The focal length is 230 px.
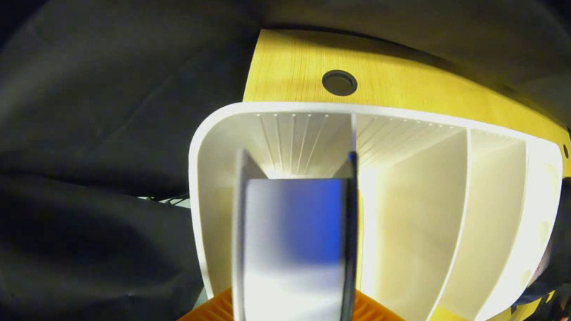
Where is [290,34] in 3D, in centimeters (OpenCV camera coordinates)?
(0.6, -26.7, 35.9)

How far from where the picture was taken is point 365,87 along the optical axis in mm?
340

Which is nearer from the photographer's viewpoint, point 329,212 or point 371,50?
point 329,212

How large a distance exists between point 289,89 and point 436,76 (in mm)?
288

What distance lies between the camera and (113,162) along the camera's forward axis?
1.005 feet

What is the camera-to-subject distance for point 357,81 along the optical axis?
1.122ft

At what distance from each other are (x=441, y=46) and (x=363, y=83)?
0.529 feet

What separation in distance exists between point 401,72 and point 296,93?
7.82 inches

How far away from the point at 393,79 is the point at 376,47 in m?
0.085

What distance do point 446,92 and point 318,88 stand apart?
0.249 meters

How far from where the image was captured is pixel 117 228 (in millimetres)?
343

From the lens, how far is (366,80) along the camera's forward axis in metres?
0.342

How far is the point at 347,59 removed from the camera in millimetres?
349

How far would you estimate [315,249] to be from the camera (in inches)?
2.75

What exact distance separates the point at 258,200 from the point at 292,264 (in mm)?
28

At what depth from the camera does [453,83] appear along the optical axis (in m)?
0.334

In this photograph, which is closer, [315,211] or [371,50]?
[315,211]

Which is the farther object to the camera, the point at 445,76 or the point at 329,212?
the point at 445,76

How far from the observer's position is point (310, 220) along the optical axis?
73mm

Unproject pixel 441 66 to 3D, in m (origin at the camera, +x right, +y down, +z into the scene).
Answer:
(0.307, -0.227, 0.341)

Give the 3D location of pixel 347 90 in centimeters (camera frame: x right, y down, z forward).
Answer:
(9.7, -13.0, 33.9)
